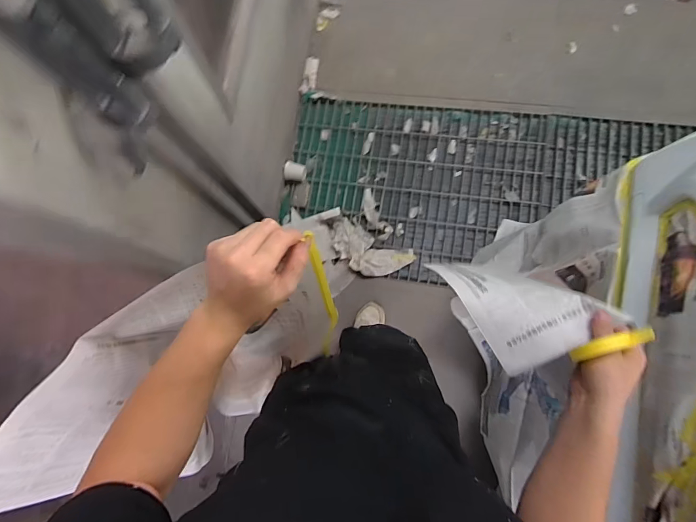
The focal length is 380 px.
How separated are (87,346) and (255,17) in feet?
3.12

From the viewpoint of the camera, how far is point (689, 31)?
1301mm

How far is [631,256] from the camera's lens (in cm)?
75.4

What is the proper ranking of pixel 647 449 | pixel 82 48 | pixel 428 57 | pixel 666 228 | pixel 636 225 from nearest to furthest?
pixel 82 48
pixel 647 449
pixel 666 228
pixel 636 225
pixel 428 57

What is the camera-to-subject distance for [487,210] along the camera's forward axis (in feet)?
4.62

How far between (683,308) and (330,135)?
129.7 cm

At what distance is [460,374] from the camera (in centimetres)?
134.7

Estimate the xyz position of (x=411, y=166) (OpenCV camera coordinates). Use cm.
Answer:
(24.9, -37.1, 149.1)

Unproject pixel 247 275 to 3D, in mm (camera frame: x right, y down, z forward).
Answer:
(-96, 13, 360)

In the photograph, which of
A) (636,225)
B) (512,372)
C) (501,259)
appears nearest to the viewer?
(512,372)

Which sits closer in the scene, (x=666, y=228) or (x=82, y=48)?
(x=82, y=48)

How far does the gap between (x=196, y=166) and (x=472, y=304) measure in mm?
609

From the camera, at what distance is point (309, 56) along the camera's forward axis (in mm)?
1593

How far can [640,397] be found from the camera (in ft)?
2.14

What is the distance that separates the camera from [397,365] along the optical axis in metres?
0.71

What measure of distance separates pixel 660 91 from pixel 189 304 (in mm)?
1710

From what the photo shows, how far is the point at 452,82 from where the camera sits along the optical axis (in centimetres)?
157.1

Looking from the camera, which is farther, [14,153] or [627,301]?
[627,301]

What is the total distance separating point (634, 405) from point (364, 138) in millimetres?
1250

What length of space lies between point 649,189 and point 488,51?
37.98 inches

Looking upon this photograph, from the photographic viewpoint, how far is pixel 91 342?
1.304ft

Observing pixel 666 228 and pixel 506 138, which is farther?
pixel 506 138

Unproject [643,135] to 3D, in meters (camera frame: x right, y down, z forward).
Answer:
(1.035, -0.439, 1.322)
